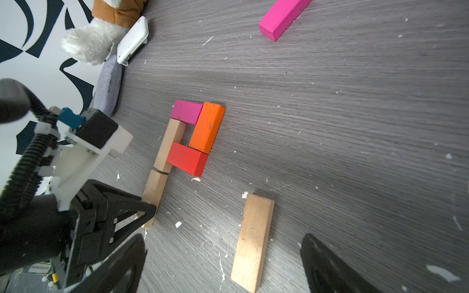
<question>Width across the orange block at (x=212, y=112), please. (Unit: centimeters) Roughly is fine. Tell me briefly.</question>
<answer>Approximately 3 cm.</answer>
<question>camera to the magenta block at (x=186, y=110) distance pls
(Unit: centimeters) Roughly is fine. Tell me briefly.</question>
<answer>I'd say 24 cm.</answer>
<question>Length of the orange block at (x=212, y=112) (centimeters)? Roughly is fine. Tell me briefly.</question>
<answer>6 cm end to end.</answer>
<question>What is the true 3D distance from the red block at (x=186, y=158) to the tan block at (x=253, y=238) (centimeters)? Roughly is fine. Tell me briefly.</question>
<answer>My estimate is 12 cm.</answer>
